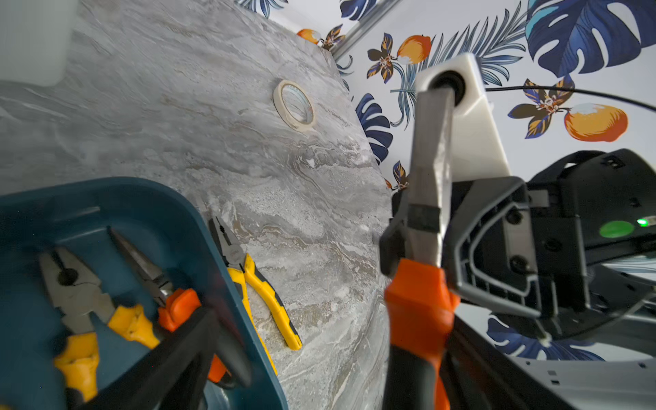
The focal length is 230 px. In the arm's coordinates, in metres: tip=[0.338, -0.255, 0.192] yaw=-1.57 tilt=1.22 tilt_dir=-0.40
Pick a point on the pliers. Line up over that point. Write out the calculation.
Pliers: pixel (242, 269)
Spot straight below the gripper: (323, 322)
Gap right in the image ≈ 0.045 m (measured in the arm's xy plane; from this camera angle, the point appears left of the landing spot)
Gap up in the image ≈ 0.061 m
Image right, in the arm's axes = (cos(yaw), sin(yaw)) = (cos(-1.57), sin(-1.57)) = (0.001, -1.000)
Image up, in the arm's axes = (-sin(yaw), cos(yaw)) = (1.000, 0.001)
Move = gap right * image right + gap up * image up = 0.045 * (0.001, -1.000) + 0.061 * (1.000, 0.001) = (0.061, -0.045) m
New position = tip + move = (0.338, -0.255) + (0.061, -0.045) = (0.399, -0.300) m
Length of the move = sqrt(0.061^2 + (-0.045)^2) = 0.076 m
Lined up already (within 0.02 m)? 0.076 >= 0.02, so no
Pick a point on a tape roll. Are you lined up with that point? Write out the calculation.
Tape roll: pixel (295, 107)
Spot straight below the gripper: (323, 322)
Gap right in the image ≈ 0.096 m (measured in the arm's xy plane; from this camera angle, the point appears left of the landing spot)
Gap up in the image ≈ 0.365 m
Image right, in the arm's axes = (cos(yaw), sin(yaw)) = (cos(-1.57), sin(-1.57)) = (0.001, -1.000)
Image up, in the arm's axes = (-sin(yaw), cos(yaw)) = (1.000, 0.001)
Move = gap right * image right + gap up * image up = 0.096 * (0.001, -1.000) + 0.365 * (1.000, 0.001) = (0.365, -0.096) m
New position = tip + move = (0.338, -0.255) + (0.365, -0.096) = (0.703, -0.351) m
Length of the move = sqrt(0.365^2 + (-0.096)^2) = 0.377 m
Lined up (within 0.02 m)? 0.377 >= 0.02, so no
